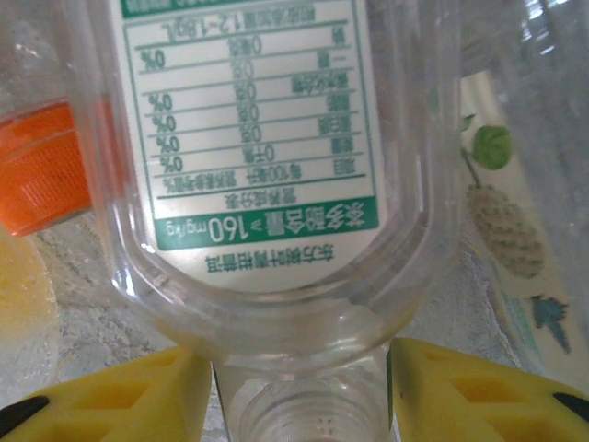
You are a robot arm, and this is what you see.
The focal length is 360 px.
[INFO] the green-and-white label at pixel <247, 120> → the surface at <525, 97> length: 9.2 cm
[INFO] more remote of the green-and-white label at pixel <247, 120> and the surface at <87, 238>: The surface at <87, 238>
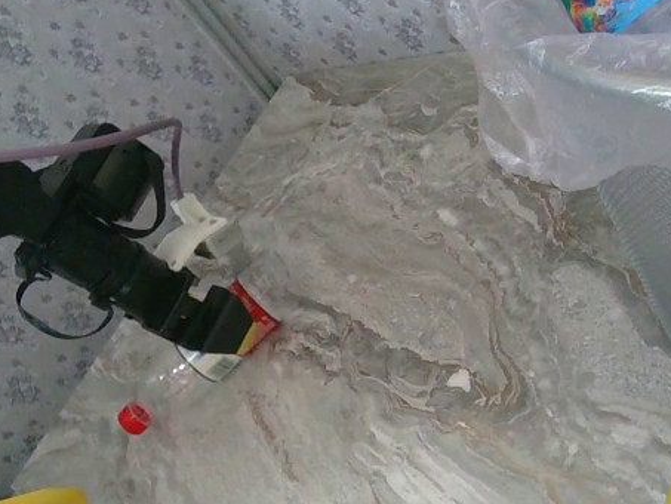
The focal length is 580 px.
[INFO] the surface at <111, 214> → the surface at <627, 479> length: 42.0 cm
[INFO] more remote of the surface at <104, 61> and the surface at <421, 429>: The surface at <104, 61>
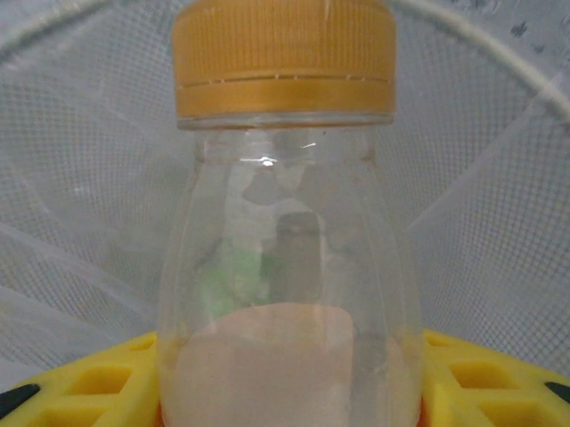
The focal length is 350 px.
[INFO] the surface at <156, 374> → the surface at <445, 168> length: 15.2 cm
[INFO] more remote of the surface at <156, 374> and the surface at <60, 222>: The surface at <60, 222>
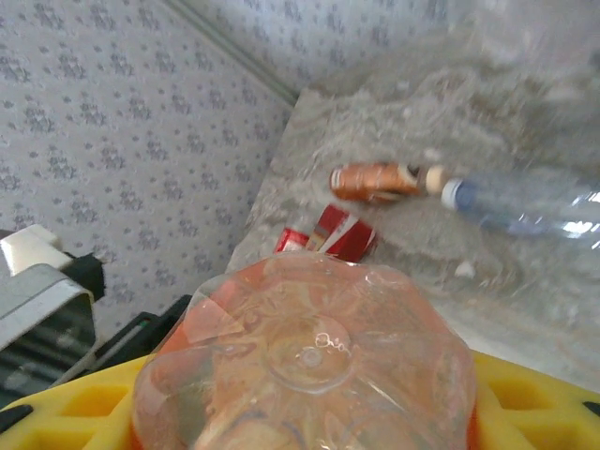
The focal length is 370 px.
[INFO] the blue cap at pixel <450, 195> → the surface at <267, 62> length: 63.4 cm
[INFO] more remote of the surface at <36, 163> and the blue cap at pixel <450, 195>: The surface at <36, 163>
